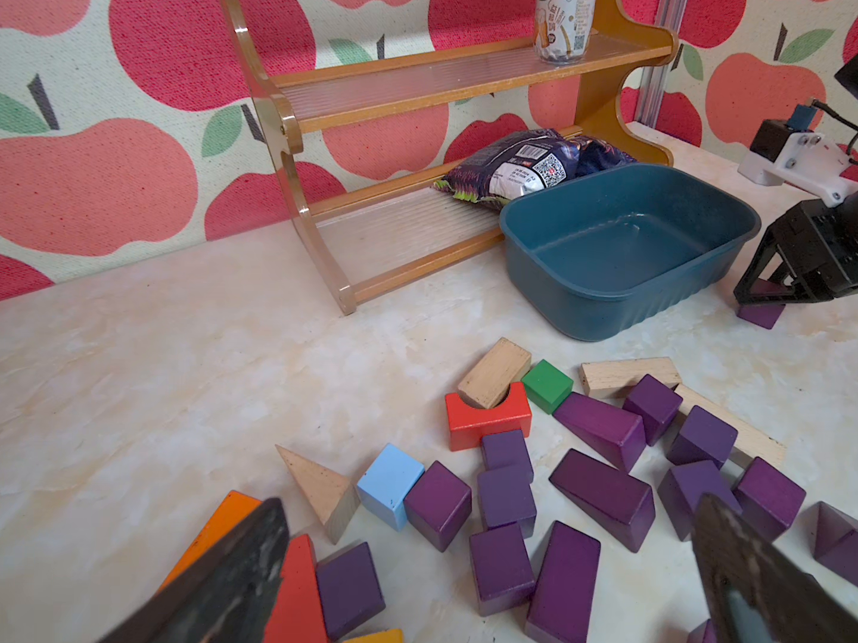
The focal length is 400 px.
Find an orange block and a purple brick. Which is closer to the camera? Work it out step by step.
Orange block: at (473, 422), depth: about 27.1 cm
Purple brick: at (612, 496), depth: about 24.4 cm
Compare the depths: 24.4 < 27.1
Closer to the camera: purple brick
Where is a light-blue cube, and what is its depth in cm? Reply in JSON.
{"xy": [394, 471], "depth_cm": 24.4}
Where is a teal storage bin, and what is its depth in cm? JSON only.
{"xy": [624, 239], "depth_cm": 46.6}
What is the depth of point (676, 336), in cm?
36.6
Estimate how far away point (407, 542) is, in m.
0.243
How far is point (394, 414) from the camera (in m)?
0.307
